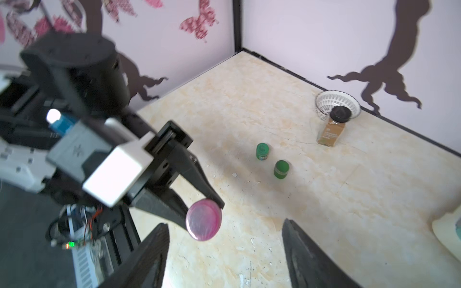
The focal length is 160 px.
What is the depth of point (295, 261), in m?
0.085
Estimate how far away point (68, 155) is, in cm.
9.3
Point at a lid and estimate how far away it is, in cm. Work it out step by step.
Pixel: (203, 217)
Edge pixels: (190, 206), (216, 232)
Size in the image = √((216 − 190)² + (232 − 206)²) = 37 px
Real size ≈ 3.3 cm
Depth = focal length × real size / size in the image = 160 × 3.3 / 37 = 14.3 cm
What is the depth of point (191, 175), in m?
0.173
